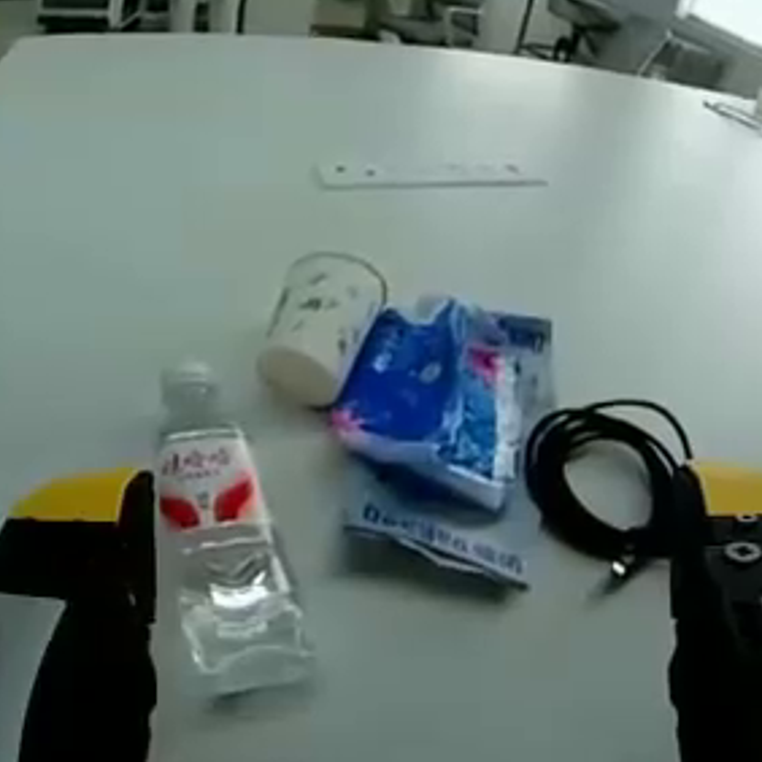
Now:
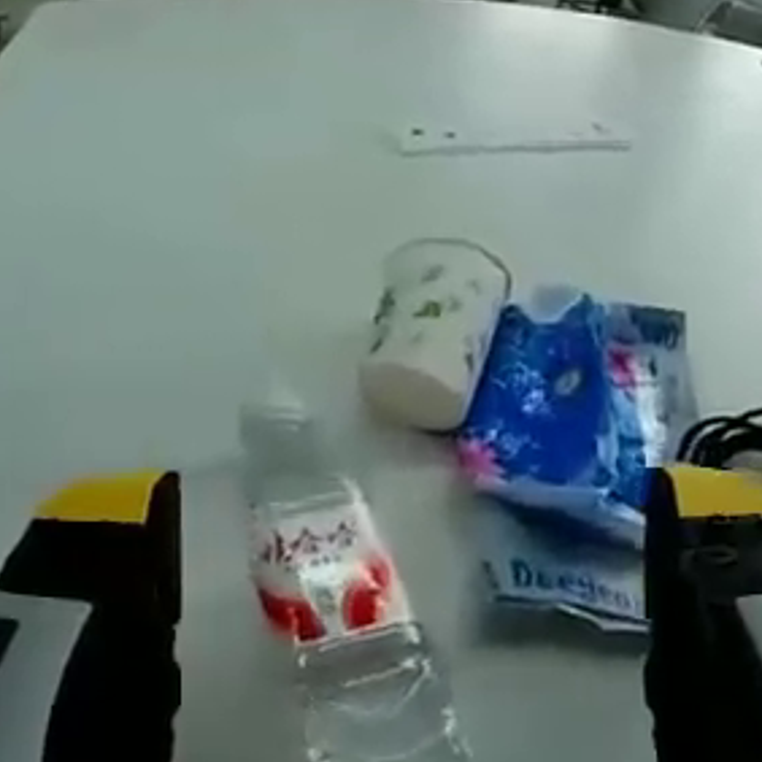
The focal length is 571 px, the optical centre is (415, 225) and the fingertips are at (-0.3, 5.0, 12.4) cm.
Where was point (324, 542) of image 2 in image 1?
[208, 460]
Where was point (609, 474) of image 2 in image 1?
[449, 440]
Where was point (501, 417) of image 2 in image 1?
[367, 394]
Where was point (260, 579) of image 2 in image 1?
[161, 489]
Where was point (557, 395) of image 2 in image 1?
[421, 382]
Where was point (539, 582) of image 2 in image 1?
[384, 521]
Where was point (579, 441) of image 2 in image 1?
[431, 417]
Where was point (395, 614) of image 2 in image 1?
[255, 518]
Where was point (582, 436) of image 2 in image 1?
[433, 413]
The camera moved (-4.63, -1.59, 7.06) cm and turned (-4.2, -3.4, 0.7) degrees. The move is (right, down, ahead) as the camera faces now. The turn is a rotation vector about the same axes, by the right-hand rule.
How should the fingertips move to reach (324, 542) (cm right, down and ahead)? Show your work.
In image 1: (208, 460)
Lens distortion: large, but it has little effect on this depth
With the camera's turn undone = (208, 460) rotated by (4.2, 3.4, -0.7) degrees = (253, 411)
Parallax in y = 411 − 542 = -131 px
Pixels from centre = 411 − 225 = 186 px
Depth = (focal length × move down − pixels from centre × move ahead) / parallax = (571 × (-1.59) − 186 × 7.06) / (-131) = (-907.89 − 1313.16) / (-131) = -2221.05 / (-131) = 17.0 cm
Right of the camera ≈ -3.0 cm
Down from the camera ≈ 10.7 cm
Offset = (right, down, depth) − fingertips = (-3.0, 10.7, 17.0) − (-0.3, 5.0, 12.4) = (-2.7, 5.7, 4.6) cm
Would closing now pinch that exact spot? no
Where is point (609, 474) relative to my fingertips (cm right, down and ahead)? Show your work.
In image 1: (449, 440)
Lens distortion: too large to triangulate
Depth by eye ≈ 21.7 cm
Right of the camera ≈ 8.3 cm
Down from the camera ≈ 10.6 cm
Offset = (right, down, depth) − fingertips = (8.3, 10.6, 21.7) − (-0.3, 5.0, 12.4) = (8.6, 5.6, 9.3) cm
Would closing now pinch that exact spot? no
